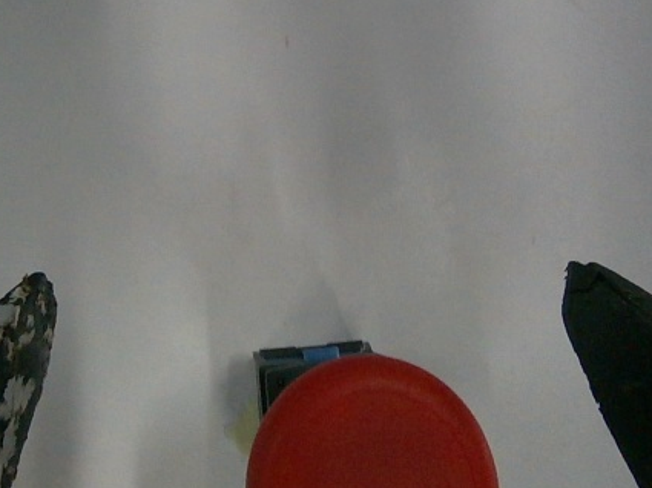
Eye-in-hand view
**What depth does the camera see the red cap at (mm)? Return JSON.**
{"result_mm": 87}

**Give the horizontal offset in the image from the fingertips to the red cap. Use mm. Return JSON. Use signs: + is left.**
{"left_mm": -6}

